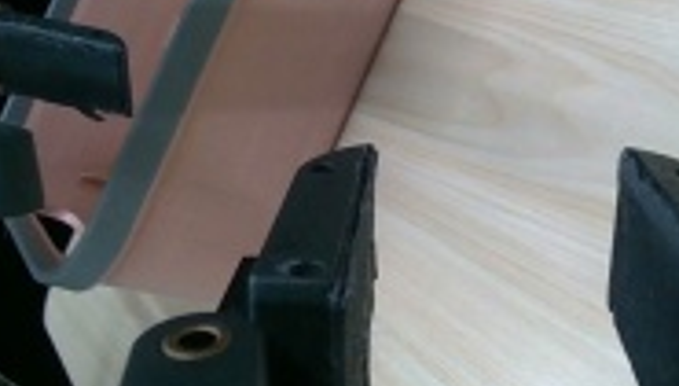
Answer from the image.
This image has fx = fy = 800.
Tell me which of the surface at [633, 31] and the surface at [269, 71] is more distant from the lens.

The surface at [269, 71], I'd say.

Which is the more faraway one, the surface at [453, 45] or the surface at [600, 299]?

The surface at [453, 45] sits farther back.

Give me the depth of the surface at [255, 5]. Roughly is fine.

It's roughly 31cm from the lens.

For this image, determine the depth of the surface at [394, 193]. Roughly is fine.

Its depth is about 31cm.

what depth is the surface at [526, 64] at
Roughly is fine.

It's 28cm away.

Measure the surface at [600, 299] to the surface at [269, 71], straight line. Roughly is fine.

Around 16cm, point to point.

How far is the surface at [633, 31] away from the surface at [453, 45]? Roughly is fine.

8cm

